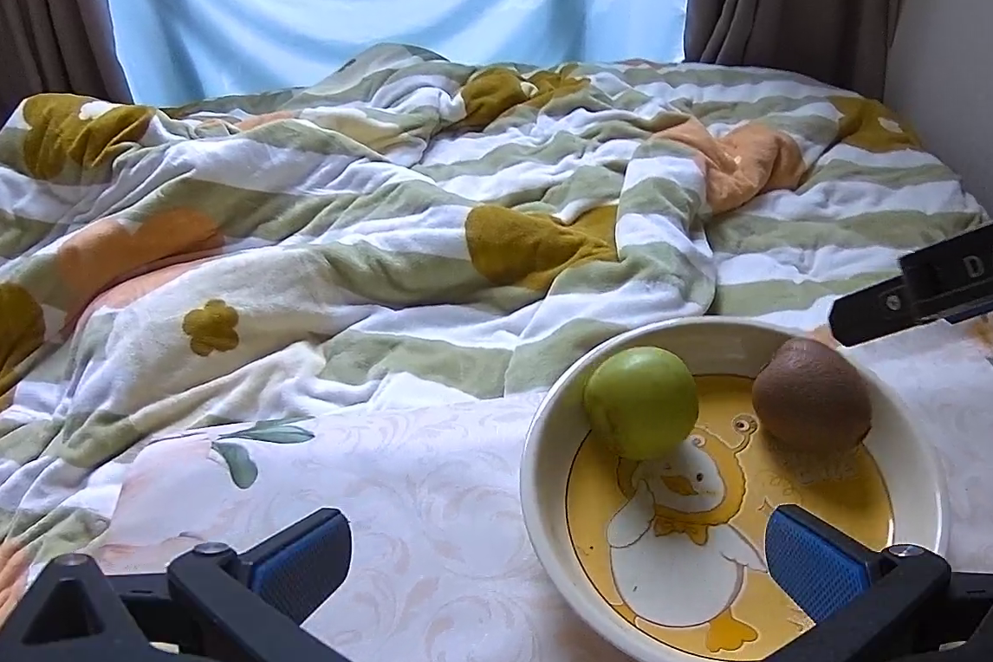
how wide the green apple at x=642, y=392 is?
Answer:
Approx. 5.4 cm.
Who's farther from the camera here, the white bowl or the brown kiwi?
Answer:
The white bowl.
